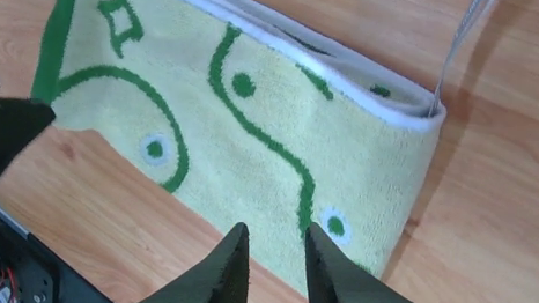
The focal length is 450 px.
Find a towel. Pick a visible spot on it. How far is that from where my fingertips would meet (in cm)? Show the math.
Where the fingertips would meet: pixel (277, 236), depth ≈ 14.9 cm
Towel: pixel (271, 127), depth ≈ 21.3 cm
Ahead = object depth − fingertip depth = 21.3 − 14.9 = 6.4 cm
Right of the fingertips ≈ -0.3 cm
Down from the fingertips ≈ -4.3 cm
Distance = √(ahead² + right² + down²) = √(6.4² + (-0.3)² + (-4.3)²) = 7.7 cm
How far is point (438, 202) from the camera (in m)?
0.204
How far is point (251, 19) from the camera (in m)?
0.207
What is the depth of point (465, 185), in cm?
19.5
